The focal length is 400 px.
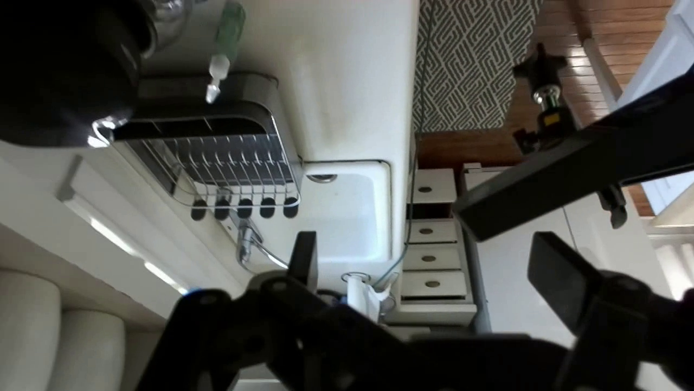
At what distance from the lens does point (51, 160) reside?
0.64 meters

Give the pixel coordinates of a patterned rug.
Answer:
(471, 65)

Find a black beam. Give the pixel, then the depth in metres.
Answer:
[564, 162], 0.268 metres

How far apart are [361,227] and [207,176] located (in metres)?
0.51

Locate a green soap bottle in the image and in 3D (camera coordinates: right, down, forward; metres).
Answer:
(229, 33), at (-0.180, -0.245, 0.593)

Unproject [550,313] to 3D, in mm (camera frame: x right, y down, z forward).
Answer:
(850, 491, 1690)

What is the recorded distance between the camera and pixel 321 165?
0.97m

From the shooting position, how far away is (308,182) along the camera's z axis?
1.06 meters

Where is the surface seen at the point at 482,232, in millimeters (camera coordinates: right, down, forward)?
(102, 26, 307)

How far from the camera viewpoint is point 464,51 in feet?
5.10

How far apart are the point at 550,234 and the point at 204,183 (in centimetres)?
88.2

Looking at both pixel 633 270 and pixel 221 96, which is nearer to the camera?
pixel 221 96

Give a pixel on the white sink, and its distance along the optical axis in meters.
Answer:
(352, 217), 1.194 meters

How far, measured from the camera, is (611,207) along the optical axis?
0.45 metres

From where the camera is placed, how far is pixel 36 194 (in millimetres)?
311

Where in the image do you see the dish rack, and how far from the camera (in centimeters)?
(227, 157), 83.7 centimeters

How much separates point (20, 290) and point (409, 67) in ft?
2.09

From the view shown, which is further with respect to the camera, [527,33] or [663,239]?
[663,239]

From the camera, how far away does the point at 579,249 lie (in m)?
1.80

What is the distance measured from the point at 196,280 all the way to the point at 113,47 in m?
0.79

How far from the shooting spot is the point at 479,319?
178.2 centimetres

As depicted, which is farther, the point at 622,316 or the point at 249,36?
the point at 249,36
